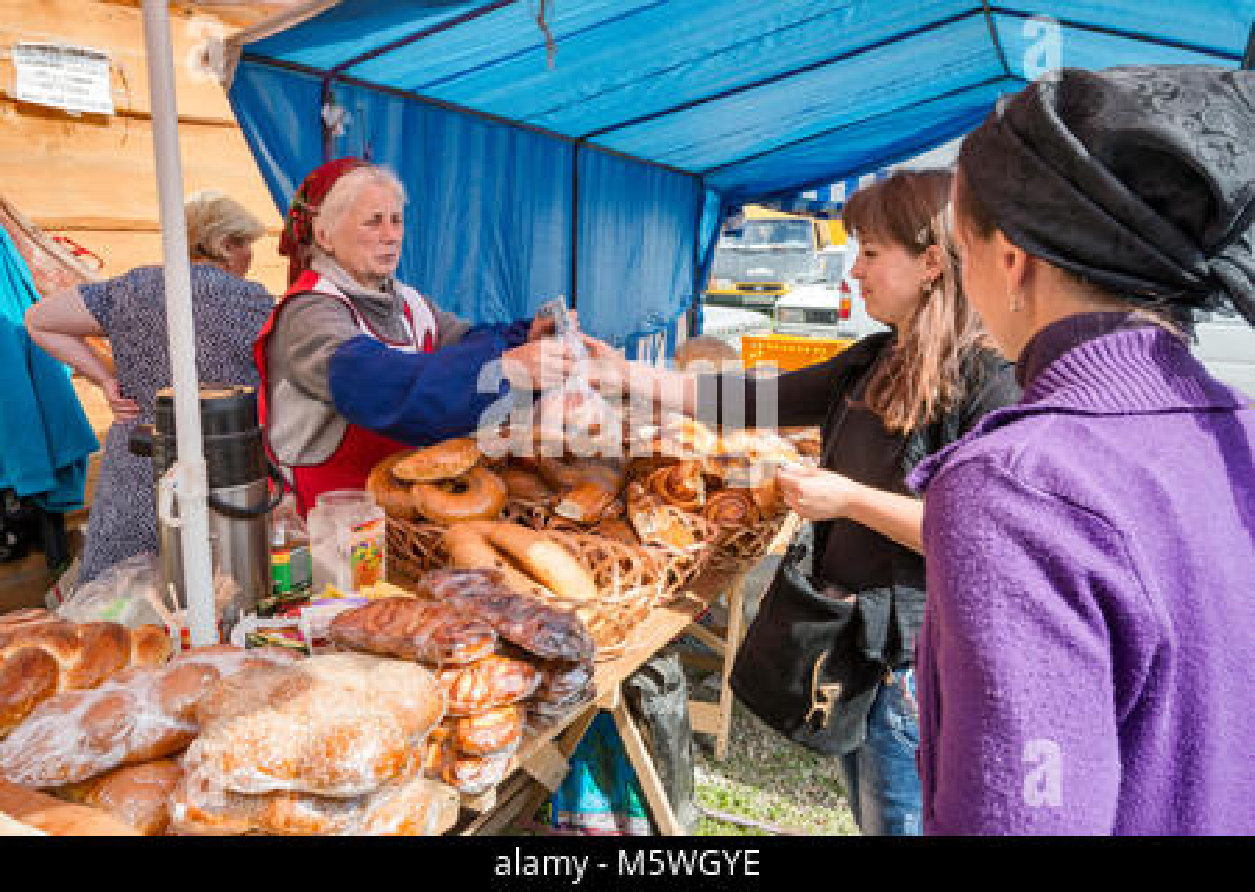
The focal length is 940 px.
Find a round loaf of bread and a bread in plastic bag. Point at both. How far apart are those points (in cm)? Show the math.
Round loaf of bread: at (316, 726), depth ≈ 94.2 cm
Bread in plastic bag: at (313, 812), depth ≈ 94.2 cm
Offset across the image ≈ 8.7 cm
Depth offset = 94.2 − 94.2 = 0.0 cm
Straight-line distance = √(offset across the image² + depth offset²) = √(8.7² + 0.0²) = 8.7 cm
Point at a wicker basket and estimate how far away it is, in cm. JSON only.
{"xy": [584, 544], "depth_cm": 156.7}
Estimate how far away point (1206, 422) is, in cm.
78.6
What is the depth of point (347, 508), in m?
1.475
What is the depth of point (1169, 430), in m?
0.771
